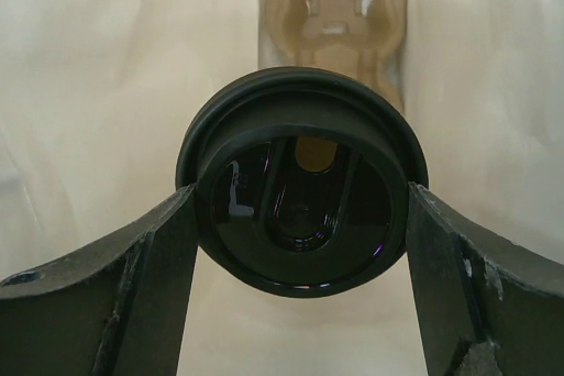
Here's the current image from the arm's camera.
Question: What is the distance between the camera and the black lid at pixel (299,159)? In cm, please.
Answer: 14.0

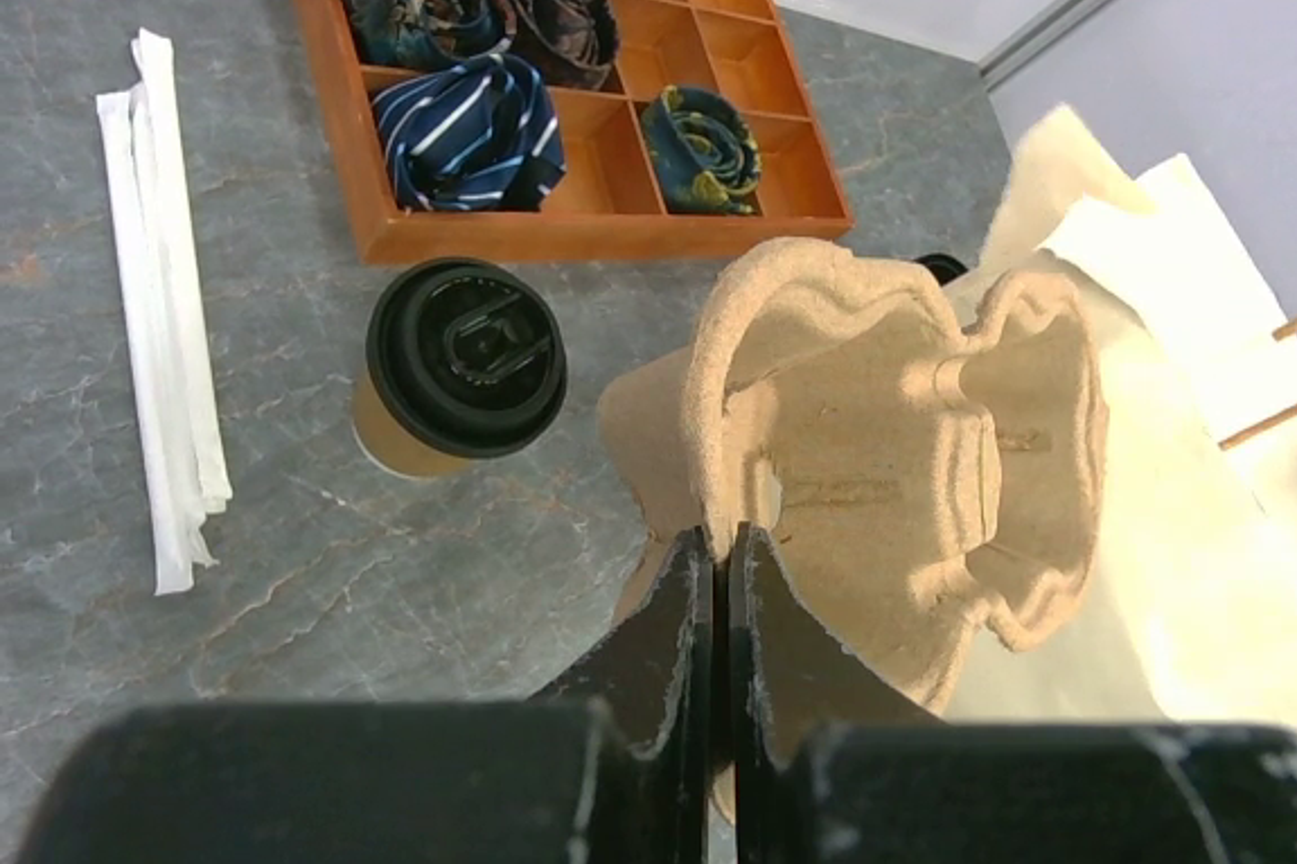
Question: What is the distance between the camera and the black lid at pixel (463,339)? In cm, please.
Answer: 37.2

